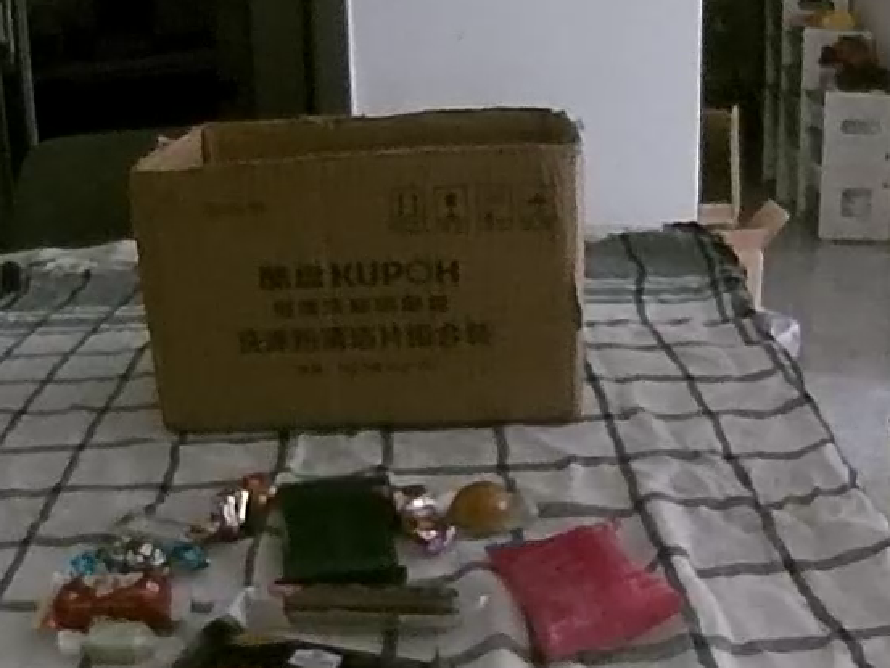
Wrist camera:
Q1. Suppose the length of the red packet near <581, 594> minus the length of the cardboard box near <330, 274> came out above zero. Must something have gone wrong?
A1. Yes.

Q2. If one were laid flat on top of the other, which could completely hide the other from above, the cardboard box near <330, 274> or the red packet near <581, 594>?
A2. The cardboard box.

